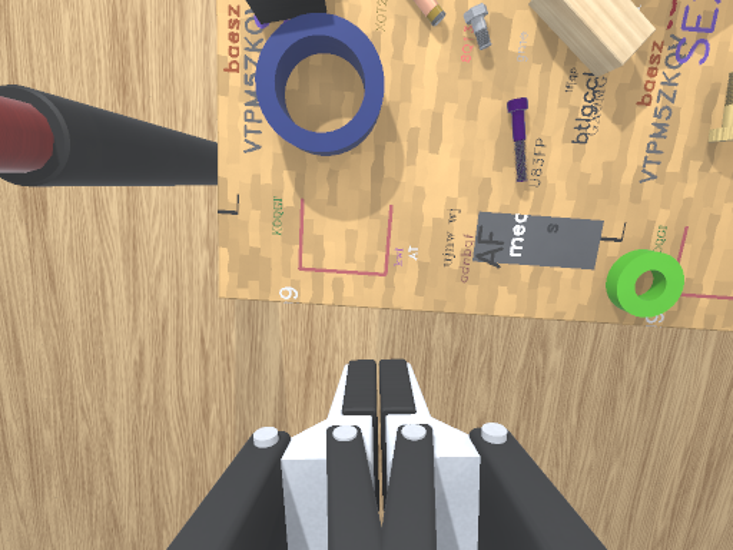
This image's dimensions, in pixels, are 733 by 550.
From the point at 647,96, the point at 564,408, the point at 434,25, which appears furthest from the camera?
the point at 564,408

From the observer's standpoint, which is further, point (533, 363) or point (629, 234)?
point (533, 363)

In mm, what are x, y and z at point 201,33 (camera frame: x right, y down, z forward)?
(-437, -638, 1075)

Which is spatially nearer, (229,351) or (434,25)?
(434,25)

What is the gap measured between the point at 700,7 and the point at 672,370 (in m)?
1.27

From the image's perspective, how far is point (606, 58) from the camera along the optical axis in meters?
0.35

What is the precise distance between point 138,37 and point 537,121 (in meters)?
1.13

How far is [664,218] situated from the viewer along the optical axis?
1.366 feet

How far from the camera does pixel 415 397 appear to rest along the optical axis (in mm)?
95

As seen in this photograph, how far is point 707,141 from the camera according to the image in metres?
0.40

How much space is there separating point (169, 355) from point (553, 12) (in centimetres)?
129.5

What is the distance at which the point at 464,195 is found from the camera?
40.9 cm

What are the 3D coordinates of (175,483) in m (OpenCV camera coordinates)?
(-0.644, 0.702, 1.370)

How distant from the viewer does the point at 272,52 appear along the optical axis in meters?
0.34

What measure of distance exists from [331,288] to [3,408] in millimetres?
1485

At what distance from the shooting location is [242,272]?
423 mm

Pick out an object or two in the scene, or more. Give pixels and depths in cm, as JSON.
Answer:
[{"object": "bolt", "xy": [518, 133], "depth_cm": 38.3}, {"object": "block", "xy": [597, 29], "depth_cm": 33.9}]

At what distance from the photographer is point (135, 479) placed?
1.36 m
